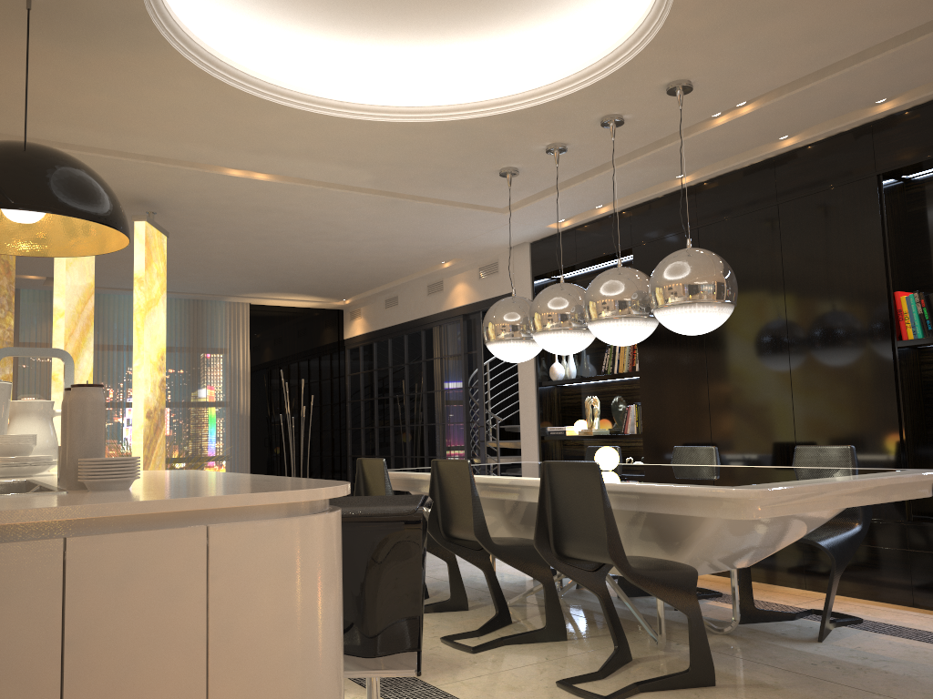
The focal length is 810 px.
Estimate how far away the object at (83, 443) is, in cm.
163.3
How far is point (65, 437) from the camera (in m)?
1.686
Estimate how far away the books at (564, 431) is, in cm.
679.0
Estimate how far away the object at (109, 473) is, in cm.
157.1
